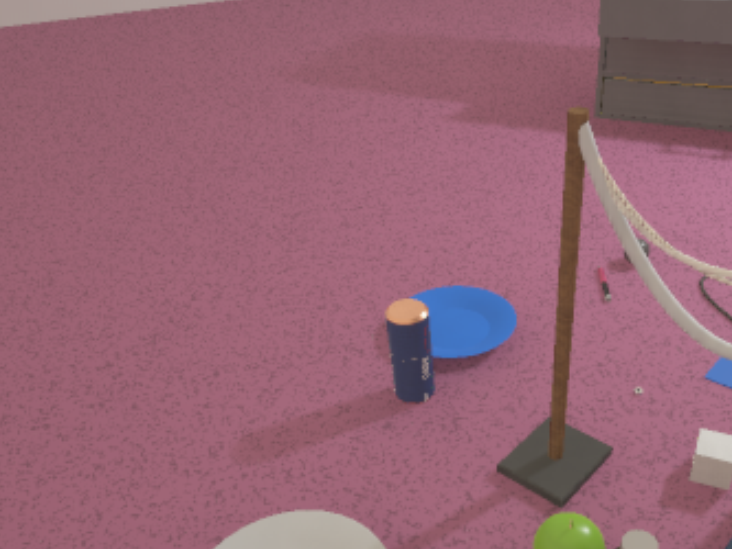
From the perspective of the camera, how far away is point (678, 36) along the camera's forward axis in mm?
1451

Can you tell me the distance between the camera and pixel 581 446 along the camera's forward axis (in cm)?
77.1

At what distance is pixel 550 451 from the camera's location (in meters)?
0.757

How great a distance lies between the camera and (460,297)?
1.079m

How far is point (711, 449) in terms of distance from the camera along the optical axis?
0.706 m

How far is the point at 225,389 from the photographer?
97.1cm

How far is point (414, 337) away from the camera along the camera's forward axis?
0.838 meters

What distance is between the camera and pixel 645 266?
1.878ft
